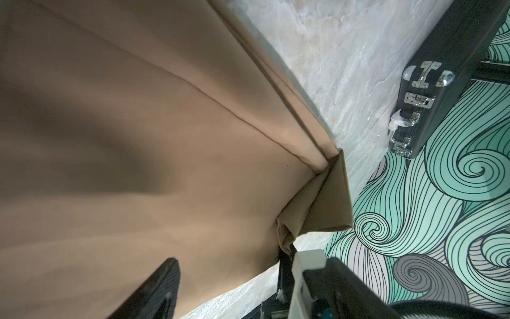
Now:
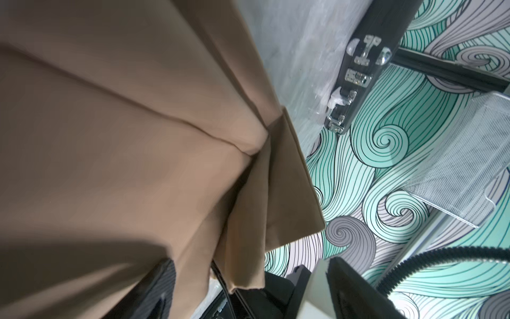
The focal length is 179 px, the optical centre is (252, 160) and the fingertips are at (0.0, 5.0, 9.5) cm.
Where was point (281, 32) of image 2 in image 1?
[323, 77]
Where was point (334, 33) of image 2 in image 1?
[380, 66]
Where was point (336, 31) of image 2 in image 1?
[382, 64]
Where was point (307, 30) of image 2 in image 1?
[347, 72]
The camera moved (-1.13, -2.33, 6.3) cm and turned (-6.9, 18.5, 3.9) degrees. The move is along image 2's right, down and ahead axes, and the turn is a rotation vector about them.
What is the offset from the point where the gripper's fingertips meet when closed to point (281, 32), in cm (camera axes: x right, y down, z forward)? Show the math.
Same point in image 1: (323, 77)
Lens distortion: small
With the camera's turn undone = (323, 77) rotated by (6.9, -18.5, -3.9) degrees = (258, 53)
Disparity in x = 258 - 281 = -23 px
Pixels from centre = 258 - 252 = 6 px
Depth = (focal length · move right - pixels from centre · move ahead) / disparity = (179 · (-1.13) - 6 · 6.3) / (-23) = (-202.27 - 37.8) / (-23) = -240.07 / (-23) = 10.4 cm
Right of the camera ≈ 1.7 cm
Down from the camera ≈ -7.0 cm
From the fingertips = (right, down, depth) - fingertips = (1.7, -7.0, 10.4) - (0.0, 5.0, 9.5) = (1.7, -12.0, 0.9) cm
Would closing now pinch that exact spot? no
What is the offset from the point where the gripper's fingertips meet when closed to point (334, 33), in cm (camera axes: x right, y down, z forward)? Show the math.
Same point in image 1: (380, 66)
Lens distortion: small
With the camera's turn undone = (380, 66) rotated by (6.9, -18.5, -3.9) degrees = (306, 48)
Disparity in x = 306 - 334 = -28 px
Pixels from centre = 306 - 252 = 54 px
Depth = (focal length · move right - pixels from centre · move ahead) / disparity = (179 · (-1.13) - 54 · 6.3) / (-28) = (-202.27 - 340.2) / (-28) = -542.47 / (-28) = 19.4 cm
Right of the camera ≈ 9.0 cm
Down from the camera ≈ -13.0 cm
From the fingertips = (right, down, depth) - fingertips = (9.0, -13.0, 19.4) - (0.0, 5.0, 9.5) = (9.0, -18.0, 9.9) cm
Would closing now pinch that exact spot? no
